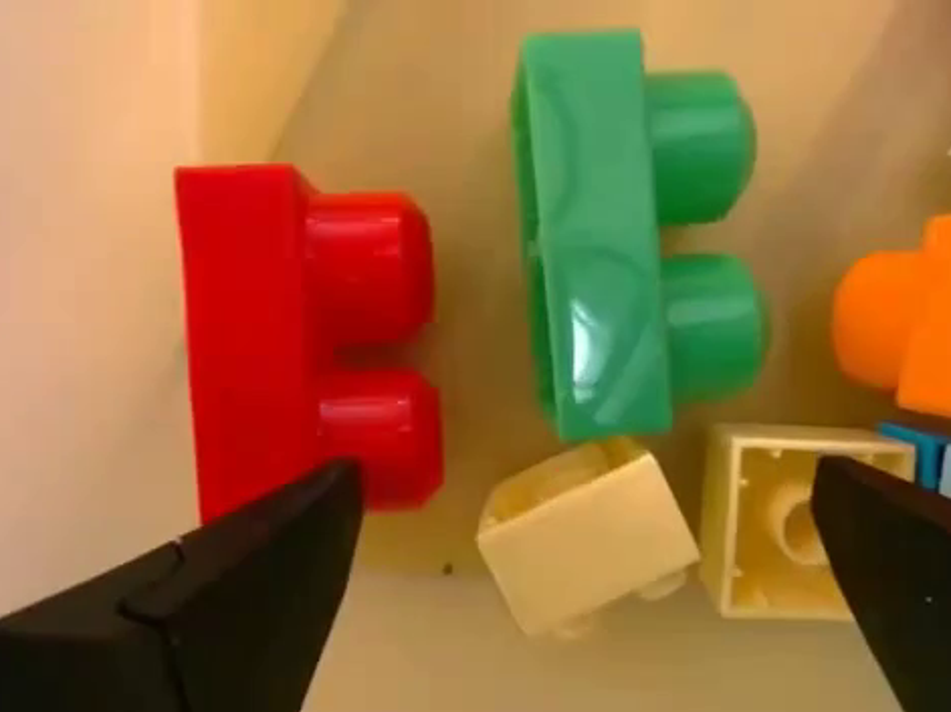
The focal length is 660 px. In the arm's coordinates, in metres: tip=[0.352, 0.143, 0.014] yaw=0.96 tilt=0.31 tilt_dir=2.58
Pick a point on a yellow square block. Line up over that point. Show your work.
Yellow square block: at (588, 543)
Where the gripper would land: (592, 482)
Gap right in the picture ≈ 0.000 m
Gap up in the picture ≈ -0.010 m
Picture right, in the arm's axes = (cos(yaw), sin(yaw)) = (cos(0.96), sin(0.96)) = (0.574, 0.819)
Picture up, in the arm's axes = (-sin(yaw), cos(yaw)) = (-0.819, 0.574)
Move = gap right · picture right + gap up · picture up = 0.000 · (0.574, 0.819) + (-0.010) · (-0.819, 0.574) = (0.008, -0.006) m
Goal = tip + move = (0.352, 0.143) + (0.008, -0.006) = (0.360, 0.137) m
Length of the move = √(0.008² + (-0.006)²) = 0.010 m
Lined up before the move (within 0.02 m)? 0.010 < 0.02, so yes
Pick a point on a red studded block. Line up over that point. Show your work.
Red studded block: at (305, 261)
Where the gripper would land: (592, 482)
Gap right in the picture ≈ -0.047 m
Gap up in the picture ≈ 0.036 m
Picture right, in the arm's axes = (cos(yaw), sin(yaw)) = (cos(0.96), sin(0.96)) = (0.574, 0.819)
Picture up, in the arm's axes = (-sin(yaw), cos(yaw)) = (-0.819, 0.574)
Move = gap right · picture right + gap up · picture up = -0.047 · (0.574, 0.819) + 0.036 · (-0.819, 0.574) = (-0.056, -0.018) m
Goal = tip + move = (0.352, 0.143) + (-0.056, -0.018) = (0.296, 0.125) m
Length of the move = √((-0.056)² + (-0.018)²) = 0.059 m
Lined up before the move (within 0.02 m)? 0.059 ≥ 0.02, so no
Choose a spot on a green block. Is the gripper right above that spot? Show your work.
Green block: at (632, 140)
Where the gripper would land: (592, 482)
Gap right in the picture ≈ 0.006 m
Gap up in the picture ≈ 0.056 m
Picture right, in the arm's axes = (cos(yaw), sin(yaw)) = (cos(0.96), sin(0.96)) = (0.574, 0.819)
Picture up, in the arm's axes = (-sin(yaw), cos(yaw)) = (-0.819, 0.574)
Move = gap right · picture right + gap up · picture up = 0.006 · (0.574, 0.819) + 0.056 · (-0.819, 0.574) = (-0.042, 0.037) m
Goal = tip + move = (0.352, 0.143) + (-0.042, 0.037) = (0.310, 0.180) m
Length of the move = √((-0.042)² + 0.037²) = 0.056 m
Lined up (within 0.02 m)? 0.056 ≥ 0.02, so no
